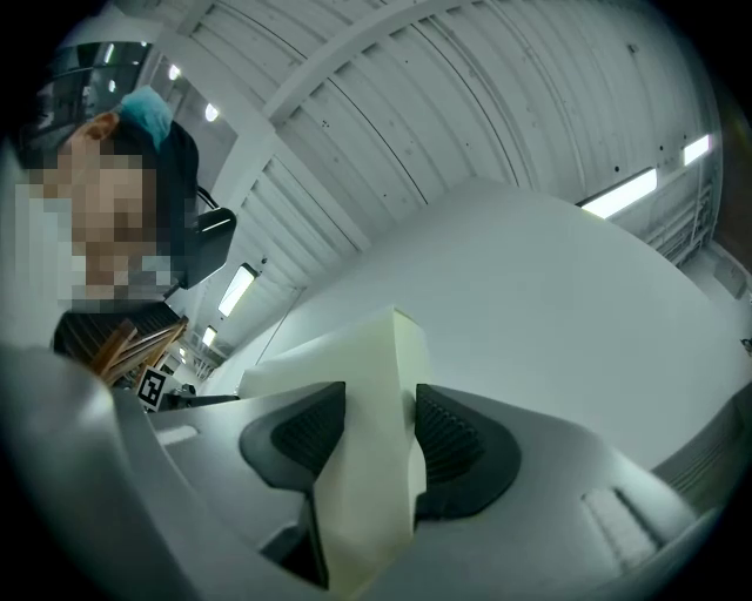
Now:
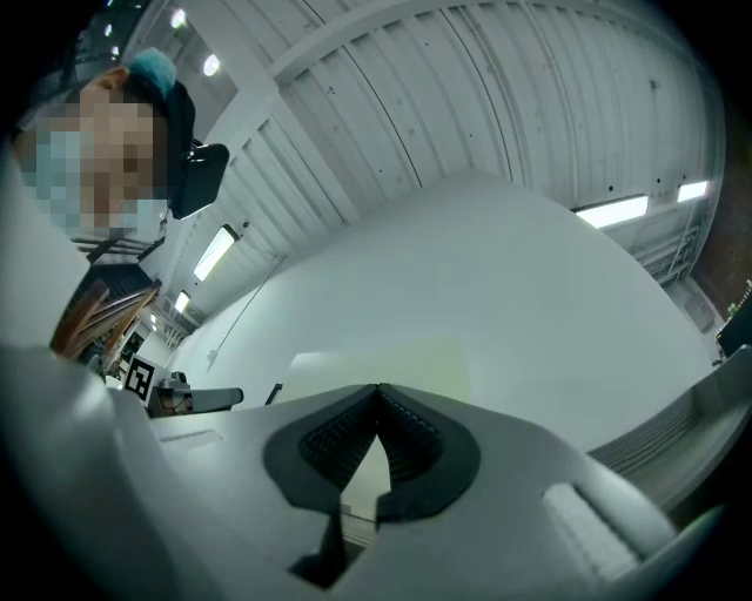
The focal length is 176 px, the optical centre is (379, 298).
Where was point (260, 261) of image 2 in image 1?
[281, 294]
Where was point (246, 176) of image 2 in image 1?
[258, 216]
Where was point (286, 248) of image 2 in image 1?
[304, 280]
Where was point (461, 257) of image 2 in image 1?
[474, 277]
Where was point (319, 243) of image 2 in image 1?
[334, 273]
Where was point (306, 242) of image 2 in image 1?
[322, 272]
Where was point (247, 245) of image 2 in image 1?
[267, 280]
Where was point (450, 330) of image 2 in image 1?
[469, 362]
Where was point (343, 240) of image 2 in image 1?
[357, 268]
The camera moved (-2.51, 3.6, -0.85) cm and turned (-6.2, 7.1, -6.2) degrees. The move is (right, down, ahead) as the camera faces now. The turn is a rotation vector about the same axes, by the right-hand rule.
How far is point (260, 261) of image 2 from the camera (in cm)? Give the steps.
Match in image 1: (281, 294)
Lens distortion: too large to triangulate
Depth ≈ 188.7 cm
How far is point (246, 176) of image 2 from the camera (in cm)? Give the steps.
Match in image 1: (258, 216)
Lens distortion: too large to triangulate
Depth ≈ 122.5 cm
